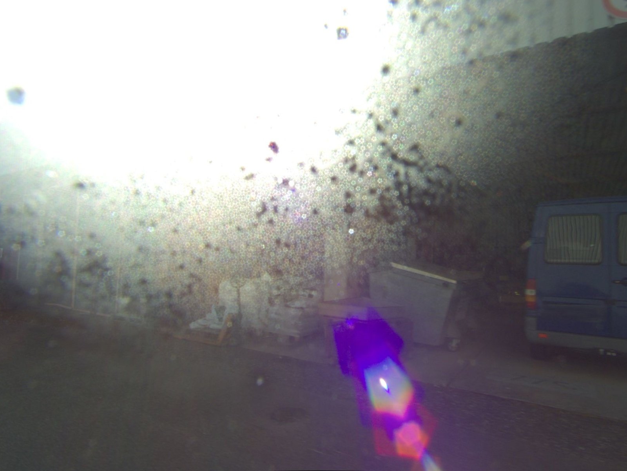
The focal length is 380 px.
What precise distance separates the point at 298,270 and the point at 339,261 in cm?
344

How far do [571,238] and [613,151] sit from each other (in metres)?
5.06

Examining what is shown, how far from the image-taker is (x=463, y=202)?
17.8 meters

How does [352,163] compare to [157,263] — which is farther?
[352,163]

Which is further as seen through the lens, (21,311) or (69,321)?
(21,311)

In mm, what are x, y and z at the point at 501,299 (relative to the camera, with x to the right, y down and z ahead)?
(5903, 1934, 11988)

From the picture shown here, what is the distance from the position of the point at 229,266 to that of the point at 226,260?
15 cm

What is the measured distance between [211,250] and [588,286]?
6.74 metres

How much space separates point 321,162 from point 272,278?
7.28 metres

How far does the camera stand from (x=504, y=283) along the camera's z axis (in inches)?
543

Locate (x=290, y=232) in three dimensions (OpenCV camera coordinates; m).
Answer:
(-0.59, -0.09, 10.12)

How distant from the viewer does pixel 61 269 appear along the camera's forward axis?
1103 cm

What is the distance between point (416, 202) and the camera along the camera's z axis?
61.2ft

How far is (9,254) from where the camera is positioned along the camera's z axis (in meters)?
14.8

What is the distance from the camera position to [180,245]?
29.4ft

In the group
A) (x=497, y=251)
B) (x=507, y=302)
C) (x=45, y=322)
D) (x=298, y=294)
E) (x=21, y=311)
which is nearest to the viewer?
(x=298, y=294)

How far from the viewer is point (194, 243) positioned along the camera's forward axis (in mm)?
8697

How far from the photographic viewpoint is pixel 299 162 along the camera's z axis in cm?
1436

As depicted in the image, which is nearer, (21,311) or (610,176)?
(21,311)

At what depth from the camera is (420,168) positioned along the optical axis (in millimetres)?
13860

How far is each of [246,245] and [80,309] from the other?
4.76 metres

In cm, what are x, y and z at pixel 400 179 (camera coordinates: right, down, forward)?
(351, -213, 1544)

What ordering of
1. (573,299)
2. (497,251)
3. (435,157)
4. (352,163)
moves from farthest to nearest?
(497,251) > (352,163) > (435,157) > (573,299)
